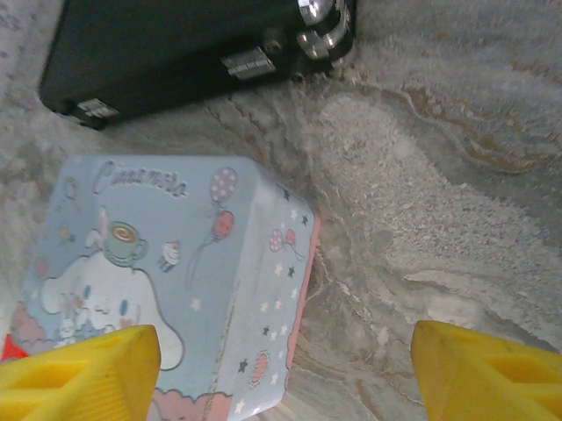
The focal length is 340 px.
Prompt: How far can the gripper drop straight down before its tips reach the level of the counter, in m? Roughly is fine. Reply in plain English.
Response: I'd estimate 0.11 m.

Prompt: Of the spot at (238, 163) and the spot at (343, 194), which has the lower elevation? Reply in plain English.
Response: The spot at (343, 194) is lower.

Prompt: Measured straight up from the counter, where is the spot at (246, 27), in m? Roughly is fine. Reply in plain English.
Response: It's 0.06 m up.

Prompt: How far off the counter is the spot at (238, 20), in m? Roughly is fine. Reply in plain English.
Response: Its height is 0.06 m.

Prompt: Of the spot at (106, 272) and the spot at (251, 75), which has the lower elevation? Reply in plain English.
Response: The spot at (251, 75) is lower.

